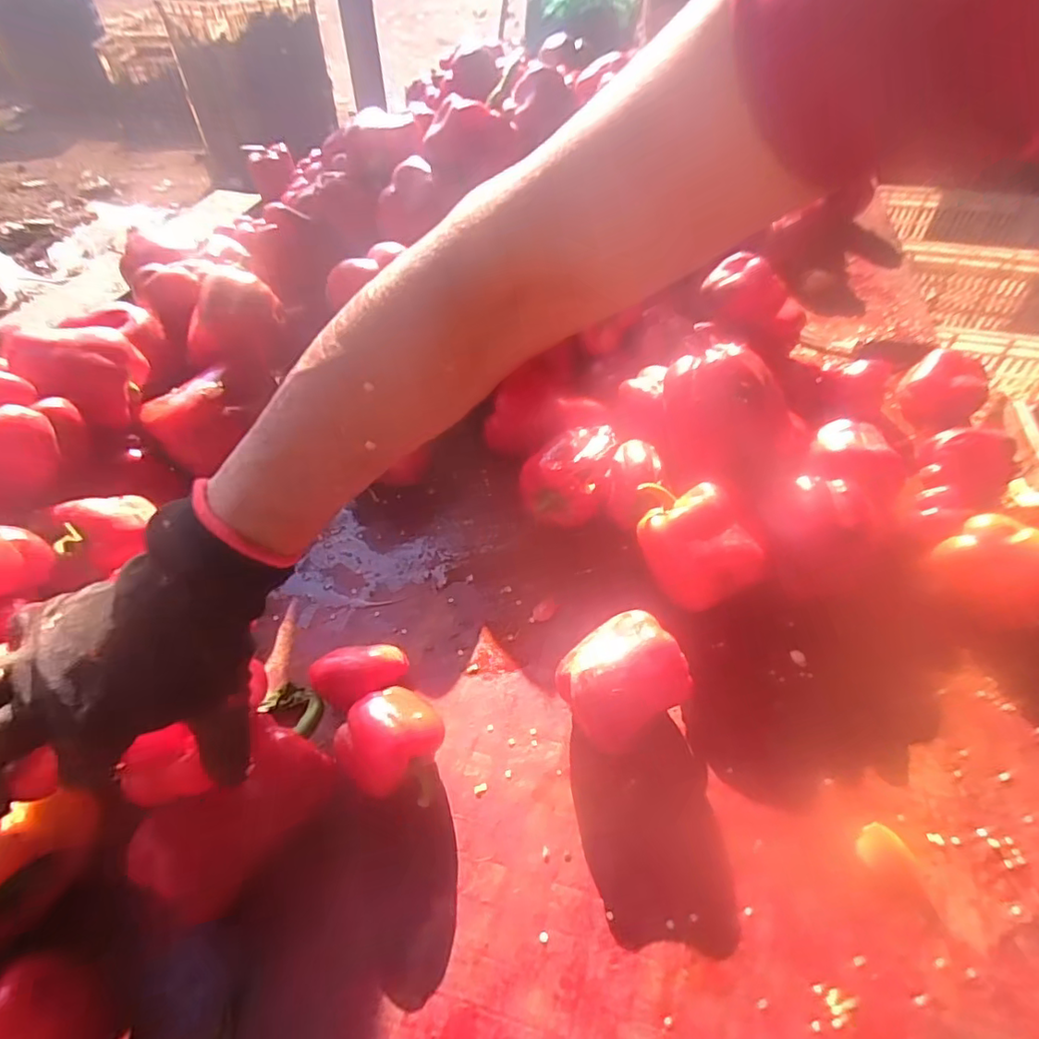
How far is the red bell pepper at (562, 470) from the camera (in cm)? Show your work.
Edges: (570, 429), (570, 529)
Real size ~ 9.4 cm
Size in the image = 529 - 429 = 100 px
Focal length ~ 580 px
Depth = focal length * real size / size in the image = 580 * 9.4 / 100 = 54.5 cm
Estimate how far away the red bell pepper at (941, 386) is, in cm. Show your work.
Edges: (894, 392), (989, 392)
Real size ~ 10.9 cm
Size in the image = 989 - 894 = 95 px
Depth = focal length * real size / size in the image = 580 * 10.9 / 95 = 66.5 cm
